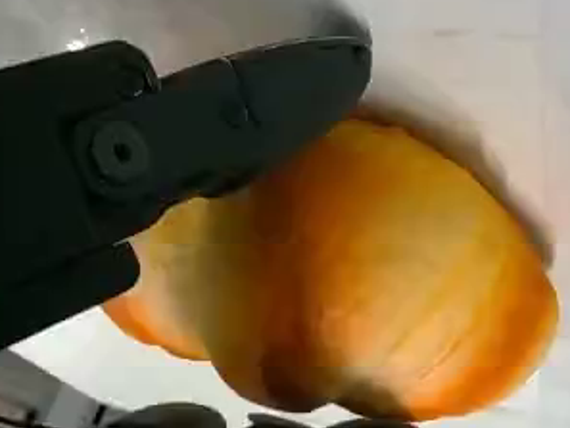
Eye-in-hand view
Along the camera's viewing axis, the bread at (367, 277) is 12.2 centimetres out.
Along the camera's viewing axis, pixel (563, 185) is 14.1 centimetres out.
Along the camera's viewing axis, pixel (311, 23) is 12.7 centimetres out.
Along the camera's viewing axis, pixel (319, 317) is 12.4 centimetres out.
